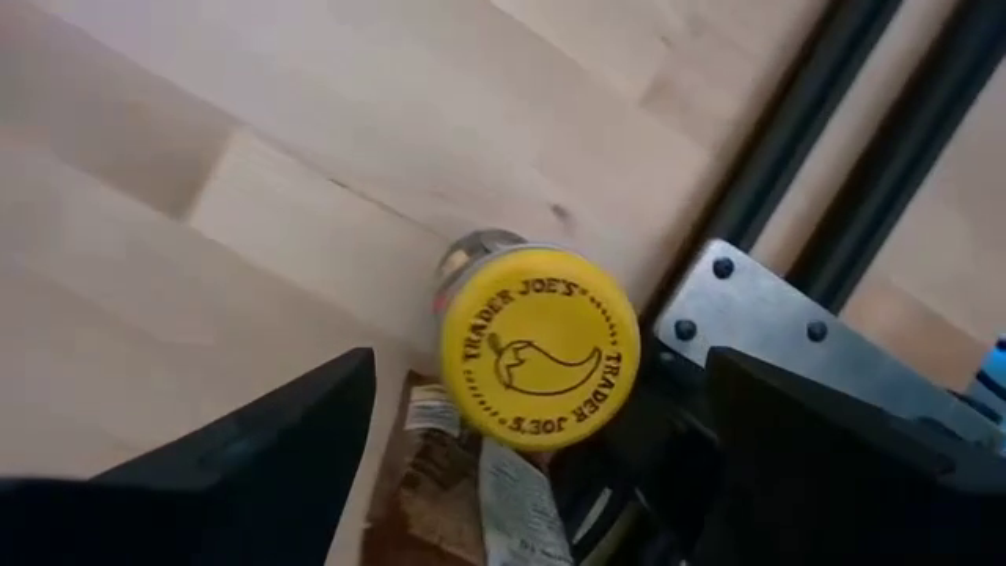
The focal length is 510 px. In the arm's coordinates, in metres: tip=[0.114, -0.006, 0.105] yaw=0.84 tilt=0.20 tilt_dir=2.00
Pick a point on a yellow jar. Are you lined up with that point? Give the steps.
Yellow jar: at (538, 345)
Spot straight below the gripper: (540, 348)
Error right in the picture ~ -0.001 m
Error up in the picture ~ 0.001 m
Picture right, in the arm's axes = (cos(yaw), sin(yaw)) = (cos(0.84), sin(0.84)) = (0.667, 0.745)
Picture up, in the arm's axes = (-sin(yaw), cos(yaw)) = (-0.745, 0.667)
Move = error right * picture right + error up * picture up = -0.001 * (0.667, 0.745) + 0.001 * (-0.745, 0.667) = (-0.001, 0.000) m
Goal = tip + move = (0.114, -0.006) + (-0.001, 0.000) = (0.113, -0.006) m
Length of the move = sqrt((-0.001)**2 + 0.000**2) = 0.001 m
Lined up (within 0.02 m)? 0.001 < 0.02, so yes
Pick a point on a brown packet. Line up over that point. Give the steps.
Brown packet: at (464, 496)
Spot straight below the gripper: (540, 348)
Error right in the picture ~ -0.019 m
Error up in the picture ~ -0.053 m
Picture right, in the arm's axes = (cos(yaw), sin(yaw)) = (cos(0.84), sin(0.84)) = (0.667, 0.745)
Picture up, in the arm's axes = (-sin(yaw), cos(yaw)) = (-0.745, 0.667)
Move = error right * picture right + error up * picture up = -0.019 * (0.667, 0.745) + (-0.053) * (-0.745, 0.667) = (0.027, -0.050) m
Goal = tip + move = (0.114, -0.006) + (0.027, -0.050) = (0.141, -0.056) m
Length of the move = sqrt(0.027**2 + (-0.050)**2) = 0.057 m
Lined up before moving (within 0.02 m)? 0.057 >= 0.02, so no
